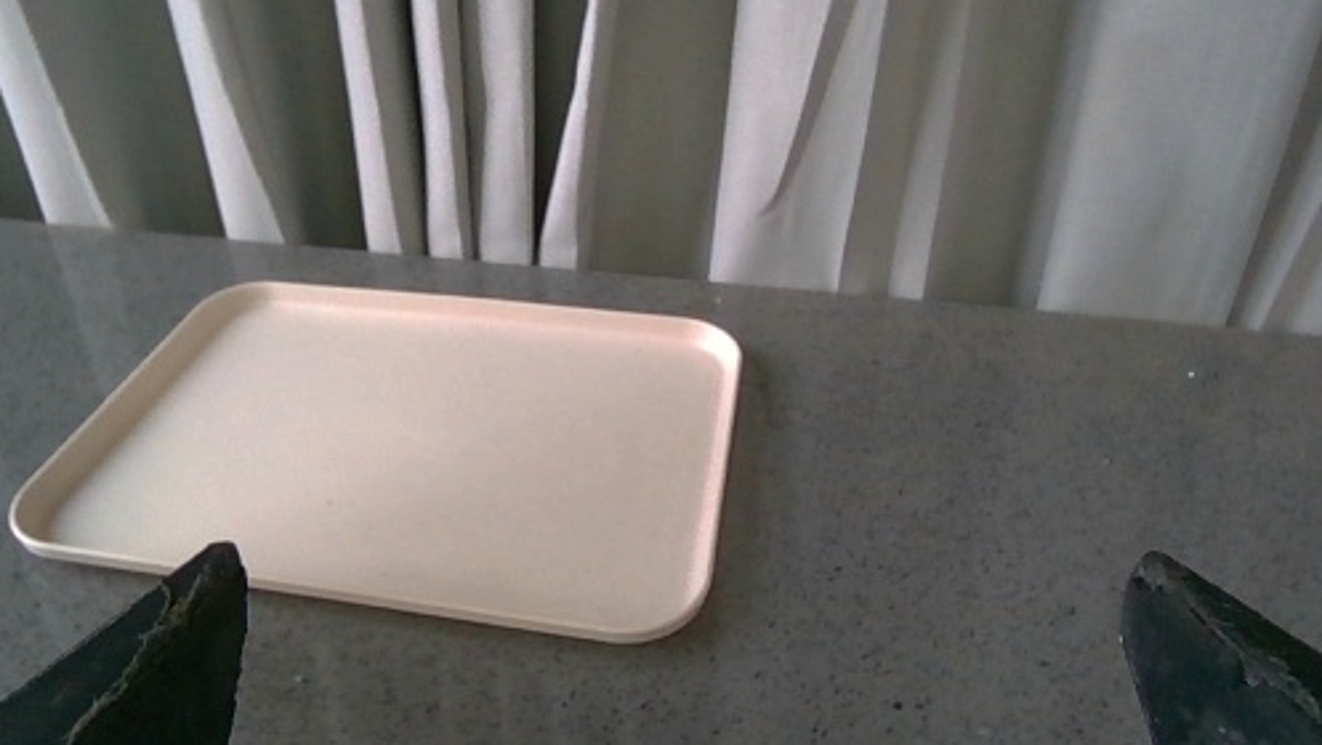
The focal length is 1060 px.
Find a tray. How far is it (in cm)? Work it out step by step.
Pixel: (482, 461)
Endpoints: (101, 404), (723, 490)
Span in the image = √((723 - 101)² + (490 - 404)²) = 628 px
True span ≈ 30.8 cm
Distance = focal length · true span / span in the image = 1060 · 30.8 / 628 = 52.0 cm
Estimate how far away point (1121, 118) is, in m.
0.531
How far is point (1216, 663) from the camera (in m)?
0.085
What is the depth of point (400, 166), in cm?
64.2
